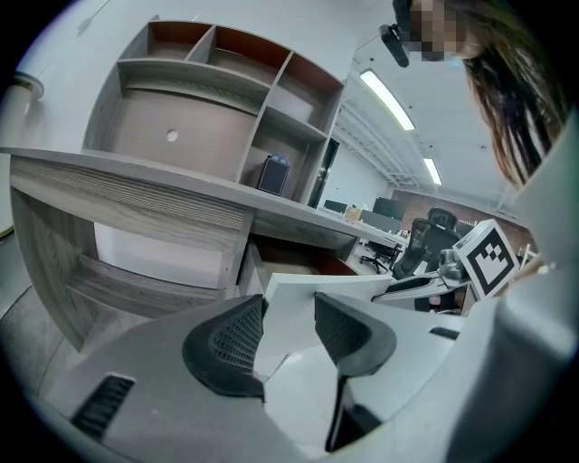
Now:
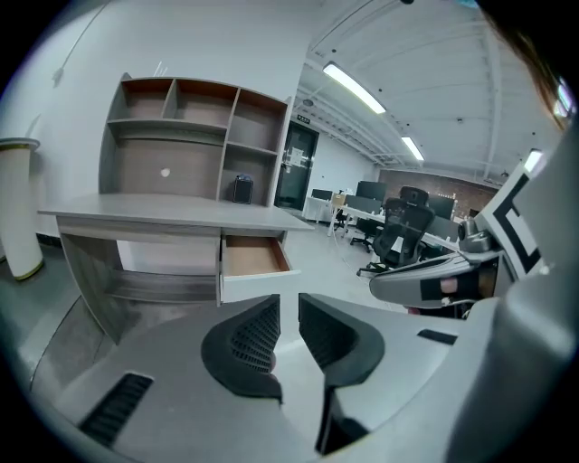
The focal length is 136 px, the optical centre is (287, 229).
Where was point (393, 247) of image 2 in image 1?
[415, 271]
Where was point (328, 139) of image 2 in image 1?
[347, 151]
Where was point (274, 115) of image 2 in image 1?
[322, 98]
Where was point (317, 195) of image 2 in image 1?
[329, 207]
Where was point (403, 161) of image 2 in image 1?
[418, 183]
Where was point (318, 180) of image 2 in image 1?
[332, 191]
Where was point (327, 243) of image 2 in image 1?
hidden
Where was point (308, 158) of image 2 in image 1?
[324, 169]
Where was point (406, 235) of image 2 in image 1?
[431, 260]
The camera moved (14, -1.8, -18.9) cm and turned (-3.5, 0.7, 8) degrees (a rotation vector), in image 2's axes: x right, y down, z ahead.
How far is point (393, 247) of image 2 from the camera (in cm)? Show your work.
Match in image 1: (415, 271)
Lens distortion: too large to triangulate
Depth by eye ≈ 120.3 cm
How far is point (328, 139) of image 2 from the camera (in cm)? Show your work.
Match in image 1: (347, 151)
Lens distortion: too large to triangulate
Depth by eye ≈ 339.5 cm
